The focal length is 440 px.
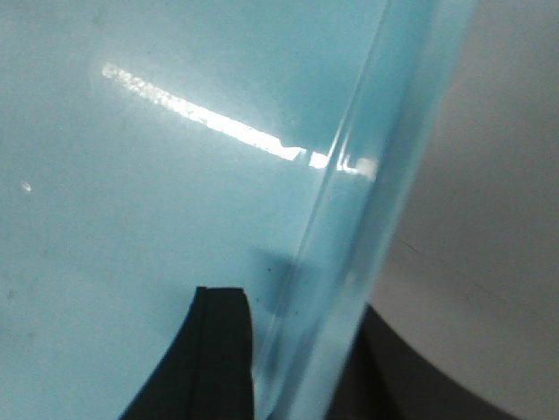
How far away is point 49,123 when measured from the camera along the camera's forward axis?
0.555 ft

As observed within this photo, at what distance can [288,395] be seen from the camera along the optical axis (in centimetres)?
8.8

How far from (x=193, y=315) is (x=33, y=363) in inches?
4.44

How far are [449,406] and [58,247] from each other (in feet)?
0.495

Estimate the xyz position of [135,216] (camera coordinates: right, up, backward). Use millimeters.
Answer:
(-55, -3, -170)

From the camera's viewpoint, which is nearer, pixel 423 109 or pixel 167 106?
pixel 167 106

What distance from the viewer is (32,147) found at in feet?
0.555

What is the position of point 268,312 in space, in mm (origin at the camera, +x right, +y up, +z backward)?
(-4, -39, -172)

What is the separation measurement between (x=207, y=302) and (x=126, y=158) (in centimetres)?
8.9

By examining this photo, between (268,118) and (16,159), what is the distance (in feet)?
0.319

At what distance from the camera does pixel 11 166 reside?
170mm

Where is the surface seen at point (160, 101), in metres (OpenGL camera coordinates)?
(-0.045, 0.041, -0.167)

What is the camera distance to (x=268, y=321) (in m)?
0.172

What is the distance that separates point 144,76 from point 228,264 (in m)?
0.078

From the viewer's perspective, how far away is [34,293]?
0.568 feet

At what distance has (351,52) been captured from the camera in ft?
0.561

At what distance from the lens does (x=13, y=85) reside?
0.170m

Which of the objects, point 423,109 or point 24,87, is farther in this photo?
point 423,109

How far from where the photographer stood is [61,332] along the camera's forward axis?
0.173m

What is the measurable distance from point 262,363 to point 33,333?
0.089 meters
